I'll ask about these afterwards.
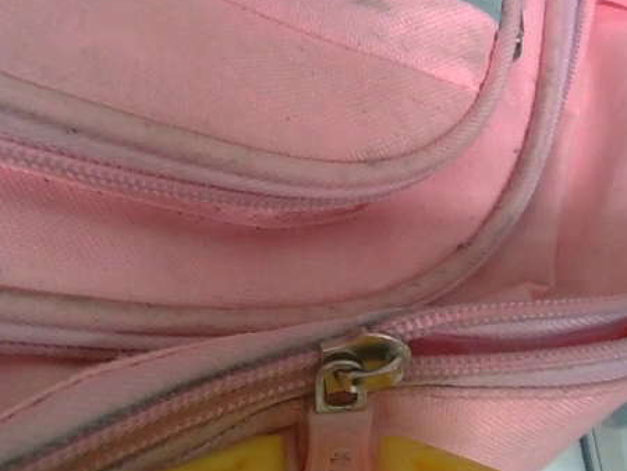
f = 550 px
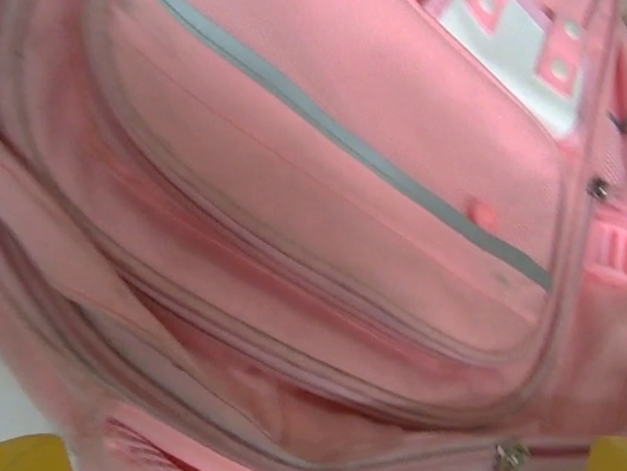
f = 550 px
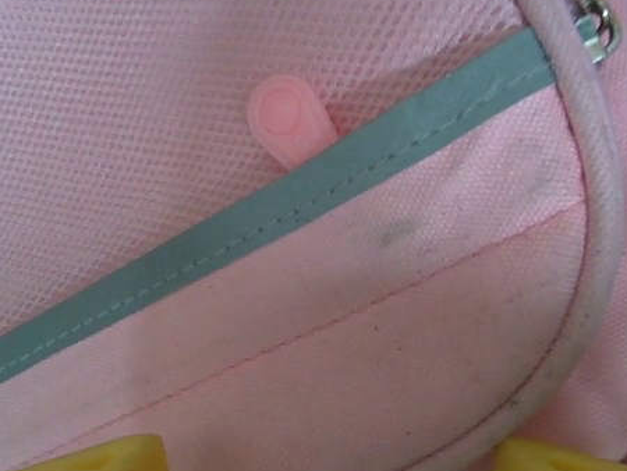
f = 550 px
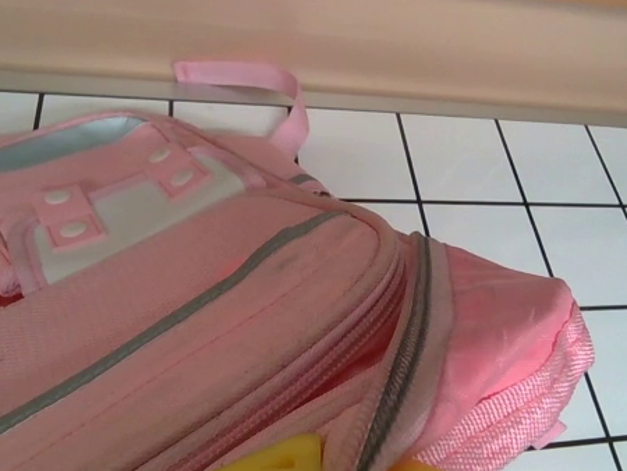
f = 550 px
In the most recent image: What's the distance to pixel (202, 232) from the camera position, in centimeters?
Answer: 32.6
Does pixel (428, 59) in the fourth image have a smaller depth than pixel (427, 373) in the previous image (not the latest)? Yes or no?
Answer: no
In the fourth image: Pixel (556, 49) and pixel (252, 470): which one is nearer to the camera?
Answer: pixel (252, 470)
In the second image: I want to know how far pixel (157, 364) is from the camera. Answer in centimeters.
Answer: 13.8
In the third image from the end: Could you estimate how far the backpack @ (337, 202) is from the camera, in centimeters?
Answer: 19.5
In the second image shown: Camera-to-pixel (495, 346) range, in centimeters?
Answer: 22.2
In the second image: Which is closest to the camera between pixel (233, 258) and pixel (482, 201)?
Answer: pixel (233, 258)
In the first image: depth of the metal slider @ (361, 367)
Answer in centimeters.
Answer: 8.2
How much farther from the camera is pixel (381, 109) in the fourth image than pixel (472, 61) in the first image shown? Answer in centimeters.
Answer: 39.5
